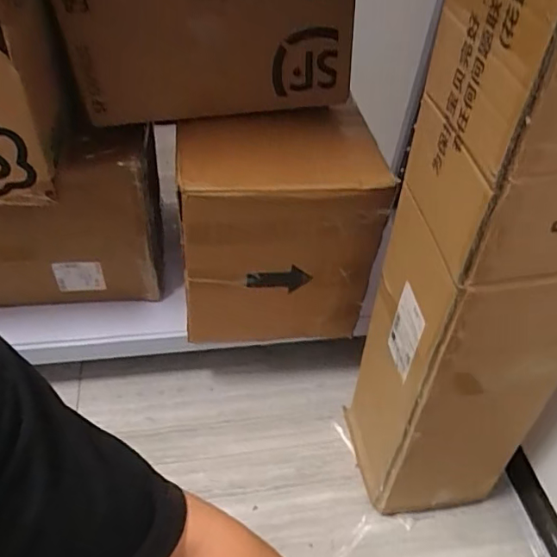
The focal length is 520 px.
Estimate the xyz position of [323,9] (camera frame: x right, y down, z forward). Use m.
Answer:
(0.061, -0.364, 0.700)

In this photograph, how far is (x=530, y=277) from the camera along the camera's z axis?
506mm

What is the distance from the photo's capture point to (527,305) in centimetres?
53.6

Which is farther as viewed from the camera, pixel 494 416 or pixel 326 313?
pixel 326 313

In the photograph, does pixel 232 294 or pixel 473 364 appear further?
pixel 232 294

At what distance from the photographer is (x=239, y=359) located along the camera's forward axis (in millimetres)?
1075

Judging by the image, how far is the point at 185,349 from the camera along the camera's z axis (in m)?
0.961

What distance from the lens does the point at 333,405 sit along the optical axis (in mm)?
1018

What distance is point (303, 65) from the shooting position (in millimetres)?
761

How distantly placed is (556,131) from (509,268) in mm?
147

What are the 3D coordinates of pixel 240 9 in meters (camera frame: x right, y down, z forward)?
(-0.053, -0.373, 0.720)

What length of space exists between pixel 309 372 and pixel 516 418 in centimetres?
46.1

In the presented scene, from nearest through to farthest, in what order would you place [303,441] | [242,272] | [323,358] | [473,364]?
1. [473,364]
2. [242,272]
3. [303,441]
4. [323,358]

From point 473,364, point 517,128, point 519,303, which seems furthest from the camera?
point 473,364

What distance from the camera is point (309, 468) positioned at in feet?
3.050

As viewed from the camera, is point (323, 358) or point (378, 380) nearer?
point (378, 380)

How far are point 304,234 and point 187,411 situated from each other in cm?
43.5

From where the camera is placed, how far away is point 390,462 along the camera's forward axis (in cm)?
78.9

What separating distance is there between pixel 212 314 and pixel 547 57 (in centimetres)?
63.2

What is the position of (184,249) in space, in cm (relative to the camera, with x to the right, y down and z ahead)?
(-13.8, -4.2, 75.7)

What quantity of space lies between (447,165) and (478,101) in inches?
3.29

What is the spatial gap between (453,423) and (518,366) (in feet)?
0.451

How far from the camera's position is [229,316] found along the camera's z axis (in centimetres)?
87.0
